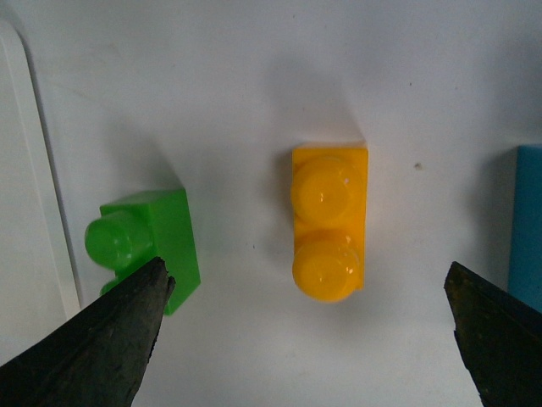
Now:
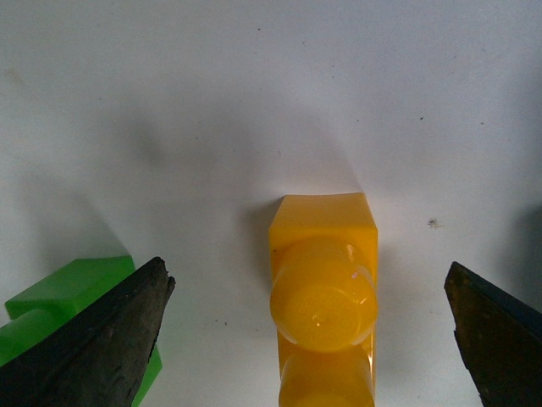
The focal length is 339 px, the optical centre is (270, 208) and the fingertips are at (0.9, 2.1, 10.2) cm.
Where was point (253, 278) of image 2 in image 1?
[278, 209]
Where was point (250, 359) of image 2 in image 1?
[271, 278]
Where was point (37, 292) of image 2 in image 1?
[120, 202]
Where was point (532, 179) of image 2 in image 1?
[493, 133]
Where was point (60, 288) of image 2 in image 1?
[137, 201]
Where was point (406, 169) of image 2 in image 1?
[398, 123]
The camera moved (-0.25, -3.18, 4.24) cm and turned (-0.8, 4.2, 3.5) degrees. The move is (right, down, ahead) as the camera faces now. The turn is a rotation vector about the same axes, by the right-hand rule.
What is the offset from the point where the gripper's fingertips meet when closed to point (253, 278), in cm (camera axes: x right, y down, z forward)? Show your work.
Same point in image 1: (278, 209)
Lens distortion: small
Corrected for the turn = (278, 209) rotated by (0.8, -4.2, -3.5) degrees = (253, 205)
Disparity in y = 205 - 278 = -73 px
Pixels from centre = 205 - 208 = -3 px
Depth = (focal length * move down - pixels from centre * move ahead) / disparity = (339 * (-3.18) - (-3) * 4.24) / (-73) = (-1078.02 - (-12.72)) / (-73) = -1065.3 / (-73) = 14.6 cm
Right of the camera = (x - centre x) * depth / focal length = (253 - 270) * 14.6 / 339 = -0.7 cm
Down from the camera = (y - centre y) * depth / focal length = (278 - 208) * 14.6 / 339 = 3.0 cm
From the fingertips = (right, down, depth) - fingertips = (-0.7, 3.0, 14.6) - (0.9, 2.1, 10.2) = (-1.6, 0.9, 4.4) cm
If I closed now, would that point be between the fingertips? no
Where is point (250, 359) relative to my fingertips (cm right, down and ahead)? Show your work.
Same point in image 1: (271, 278)
Lens distortion: small
Corrected for the turn = (271, 278) rotated by (0.8, -4.2, -3.5) degrees = (250, 274)
Disparity in y = 274 - 359 = -85 px
Pixels from centre = 274 - 208 = 66 px
Depth = (focal length * move down - pixels from centre * move ahead) / disparity = (339 * (-3.18) - 66 * 4.24) / (-85) = (-1078.02 - 279.84) / (-85) = -1357.86 / (-85) = 16.0 cm
Right of the camera = (x - centre x) * depth / focal length = (250 - 270) * 16.0 / 339 = -0.9 cm
Down from the camera = (y - centre y) * depth / focal length = (359 - 208) * 16.0 / 339 = 7.1 cm
From the fingertips = (right, down, depth) - fingertips = (-0.9, 7.1, 16.0) - (0.9, 2.1, 10.2) = (-1.8, 5.0, 5.8) cm
If I closed now, would that point be between the fingertips? no
